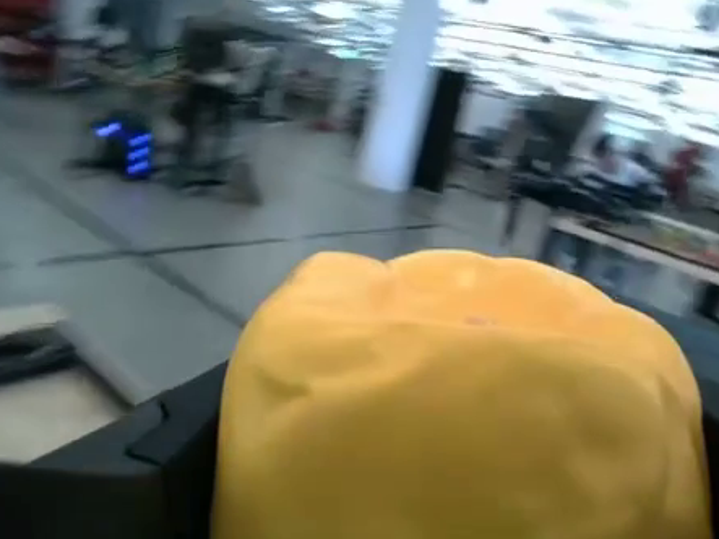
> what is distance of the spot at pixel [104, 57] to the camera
Estimated at 555.3 centimetres.
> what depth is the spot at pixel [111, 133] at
Approximately 474.0 centimetres.
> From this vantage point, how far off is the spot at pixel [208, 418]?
7.2 centimetres from the camera.
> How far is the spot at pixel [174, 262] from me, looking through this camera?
It's about 324.8 centimetres away.
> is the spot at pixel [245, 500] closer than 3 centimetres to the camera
No.
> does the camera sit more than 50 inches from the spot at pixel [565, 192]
Yes.
